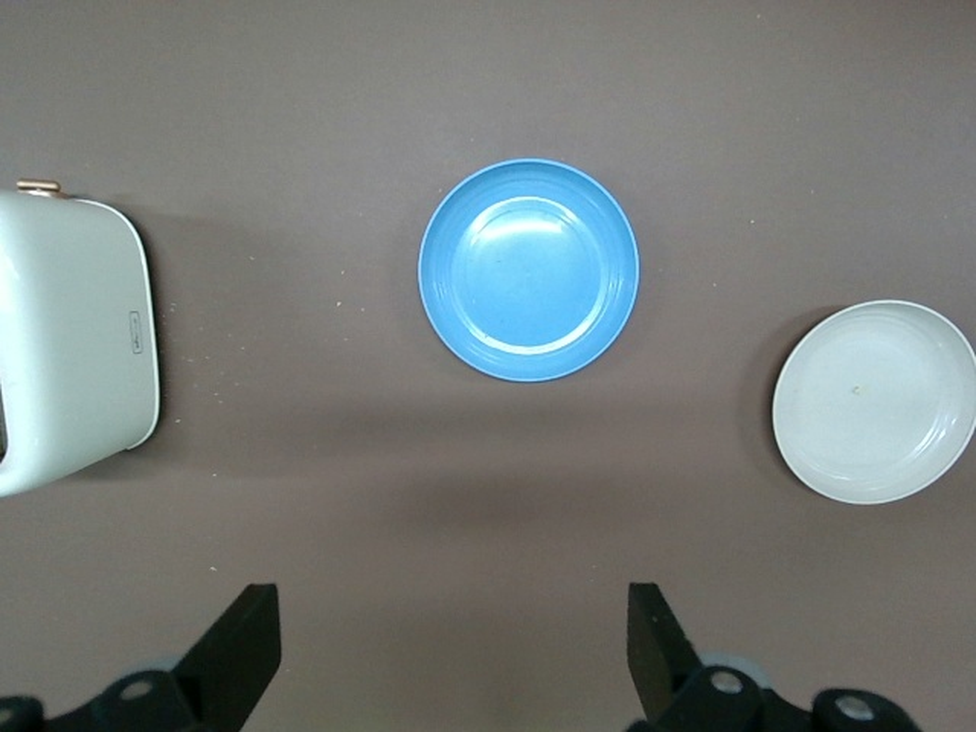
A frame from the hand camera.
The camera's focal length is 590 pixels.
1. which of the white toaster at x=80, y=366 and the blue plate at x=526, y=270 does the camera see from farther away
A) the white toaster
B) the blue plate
B
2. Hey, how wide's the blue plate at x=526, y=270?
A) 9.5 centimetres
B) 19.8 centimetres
B
